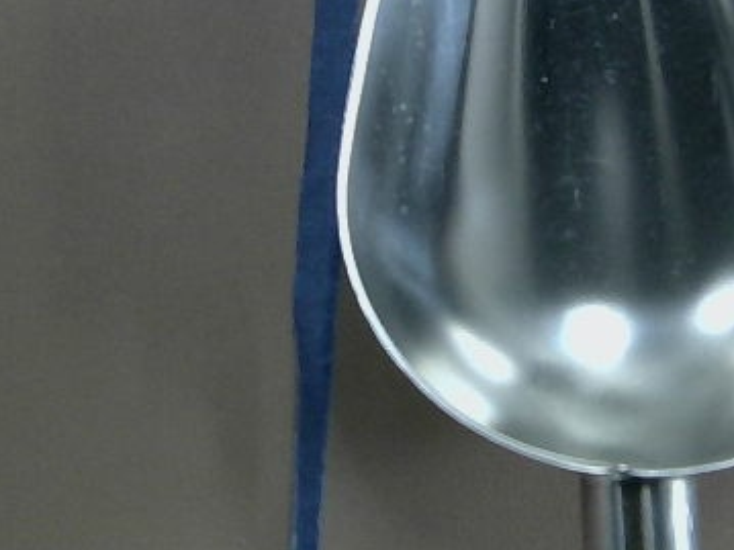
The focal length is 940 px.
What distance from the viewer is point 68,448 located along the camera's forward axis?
0.686 feet

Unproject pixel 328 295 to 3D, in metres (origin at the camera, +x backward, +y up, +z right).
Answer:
(-0.205, -0.004, -0.008)

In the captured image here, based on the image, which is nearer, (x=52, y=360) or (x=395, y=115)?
(x=395, y=115)

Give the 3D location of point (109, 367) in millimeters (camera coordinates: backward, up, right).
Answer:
(-209, -19, -55)

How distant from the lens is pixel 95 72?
0.212 meters

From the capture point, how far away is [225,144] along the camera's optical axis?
0.208 m

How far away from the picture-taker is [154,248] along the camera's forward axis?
20.9cm

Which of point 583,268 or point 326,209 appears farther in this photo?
point 326,209

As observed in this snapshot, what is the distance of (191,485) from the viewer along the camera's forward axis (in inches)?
8.12

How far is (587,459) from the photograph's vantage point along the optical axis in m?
0.178

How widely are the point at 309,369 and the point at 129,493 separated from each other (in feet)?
0.150

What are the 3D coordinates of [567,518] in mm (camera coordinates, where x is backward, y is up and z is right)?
(-198, -51, 42)

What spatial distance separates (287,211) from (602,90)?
7.2 centimetres

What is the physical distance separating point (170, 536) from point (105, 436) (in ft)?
0.083

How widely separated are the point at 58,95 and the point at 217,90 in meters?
0.035

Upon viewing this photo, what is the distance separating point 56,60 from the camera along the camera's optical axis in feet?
0.697

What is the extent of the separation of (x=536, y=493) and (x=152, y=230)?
99mm

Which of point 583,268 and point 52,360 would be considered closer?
point 583,268

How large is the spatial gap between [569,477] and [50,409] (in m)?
0.111

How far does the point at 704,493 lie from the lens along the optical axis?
19.6 cm

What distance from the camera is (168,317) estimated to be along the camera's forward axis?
0.683 ft
